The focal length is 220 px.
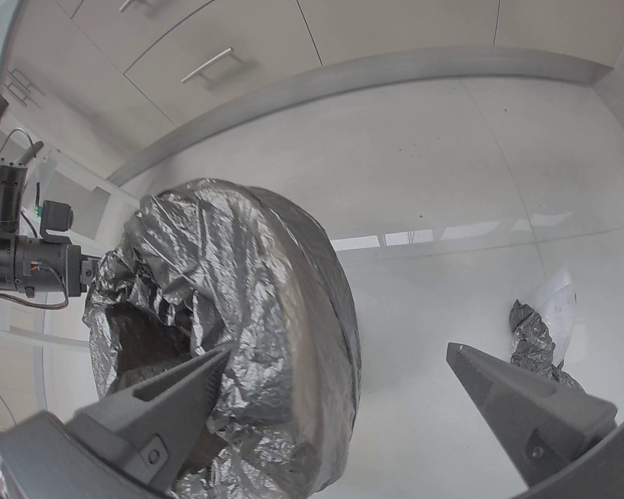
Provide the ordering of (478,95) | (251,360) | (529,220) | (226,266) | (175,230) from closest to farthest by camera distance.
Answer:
(251,360), (226,266), (175,230), (529,220), (478,95)

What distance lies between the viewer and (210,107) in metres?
0.490

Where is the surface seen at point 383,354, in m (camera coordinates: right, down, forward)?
(0.099, 0.153, 0.286)

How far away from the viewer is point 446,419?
22.1 cm

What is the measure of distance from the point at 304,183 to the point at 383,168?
0.524 feet

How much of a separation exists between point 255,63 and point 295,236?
0.490 m

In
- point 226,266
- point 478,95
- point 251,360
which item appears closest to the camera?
point 251,360

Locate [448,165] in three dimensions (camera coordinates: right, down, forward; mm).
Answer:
(243, -151, 327)

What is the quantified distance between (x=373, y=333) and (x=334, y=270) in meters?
0.222

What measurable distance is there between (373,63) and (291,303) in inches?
21.96

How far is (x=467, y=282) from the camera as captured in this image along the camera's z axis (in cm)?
26.7

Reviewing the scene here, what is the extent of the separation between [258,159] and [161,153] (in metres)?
0.525

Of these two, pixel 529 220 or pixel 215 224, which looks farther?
pixel 529 220

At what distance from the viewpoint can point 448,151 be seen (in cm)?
33.5

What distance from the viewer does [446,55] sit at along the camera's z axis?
328mm

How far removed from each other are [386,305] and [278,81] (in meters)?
0.524

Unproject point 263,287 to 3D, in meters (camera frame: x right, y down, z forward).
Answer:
(-0.021, 0.017, 0.095)

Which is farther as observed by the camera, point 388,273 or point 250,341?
point 388,273

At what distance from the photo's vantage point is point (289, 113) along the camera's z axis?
53.5 centimetres

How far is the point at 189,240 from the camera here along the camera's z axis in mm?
129

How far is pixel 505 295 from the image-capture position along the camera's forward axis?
23.7cm

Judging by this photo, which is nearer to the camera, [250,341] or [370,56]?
[250,341]

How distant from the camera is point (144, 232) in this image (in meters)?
0.153
